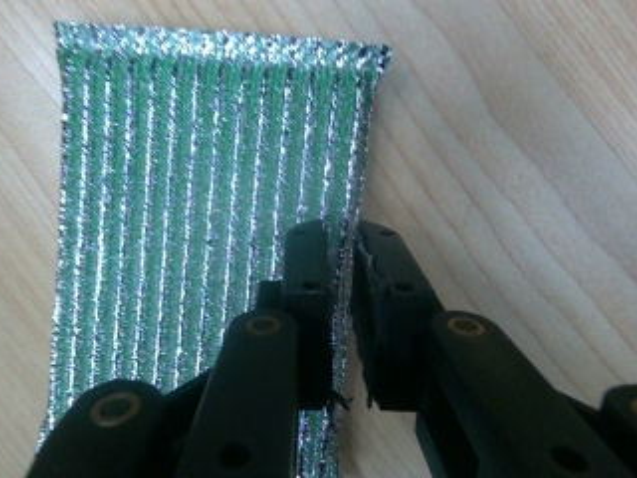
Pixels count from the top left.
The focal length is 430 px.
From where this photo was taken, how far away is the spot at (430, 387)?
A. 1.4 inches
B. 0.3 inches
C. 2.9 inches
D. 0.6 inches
C.
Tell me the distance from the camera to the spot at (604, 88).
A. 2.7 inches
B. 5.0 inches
B.
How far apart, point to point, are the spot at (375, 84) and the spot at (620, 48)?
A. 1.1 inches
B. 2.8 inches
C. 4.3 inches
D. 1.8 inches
B.
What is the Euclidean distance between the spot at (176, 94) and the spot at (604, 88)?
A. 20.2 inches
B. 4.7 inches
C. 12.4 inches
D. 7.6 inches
B.
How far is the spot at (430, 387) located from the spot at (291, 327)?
1.0 inches
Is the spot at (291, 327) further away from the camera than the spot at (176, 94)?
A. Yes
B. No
B.
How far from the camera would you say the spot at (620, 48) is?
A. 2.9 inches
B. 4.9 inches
B.
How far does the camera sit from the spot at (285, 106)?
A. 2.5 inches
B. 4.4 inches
B.
